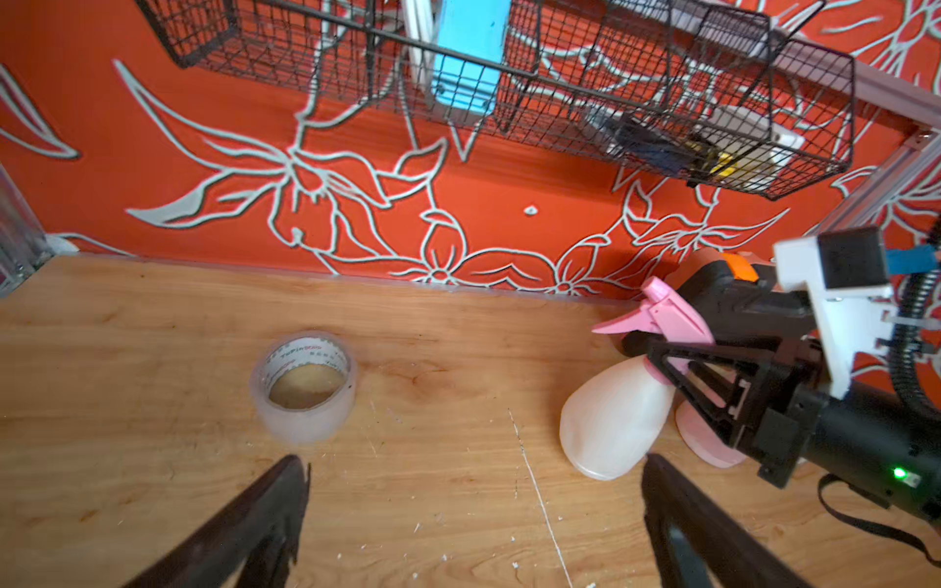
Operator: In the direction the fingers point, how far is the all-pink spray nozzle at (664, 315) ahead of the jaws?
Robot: 6.4 inches
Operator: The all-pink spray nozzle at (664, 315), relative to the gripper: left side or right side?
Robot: right
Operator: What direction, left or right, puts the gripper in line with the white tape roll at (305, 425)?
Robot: left
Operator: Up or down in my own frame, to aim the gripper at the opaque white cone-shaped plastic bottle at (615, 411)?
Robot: down
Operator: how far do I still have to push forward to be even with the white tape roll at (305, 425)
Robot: 5.9 inches
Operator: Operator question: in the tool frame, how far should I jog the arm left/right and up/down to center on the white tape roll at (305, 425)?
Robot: 6.1 inches to the left; 6.1 inches down
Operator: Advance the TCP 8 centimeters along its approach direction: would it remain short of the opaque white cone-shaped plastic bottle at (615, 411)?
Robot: yes
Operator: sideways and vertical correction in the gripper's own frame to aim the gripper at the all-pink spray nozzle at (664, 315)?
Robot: 5.9 inches to the right; 2.0 inches down
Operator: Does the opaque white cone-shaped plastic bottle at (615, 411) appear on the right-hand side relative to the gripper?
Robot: yes
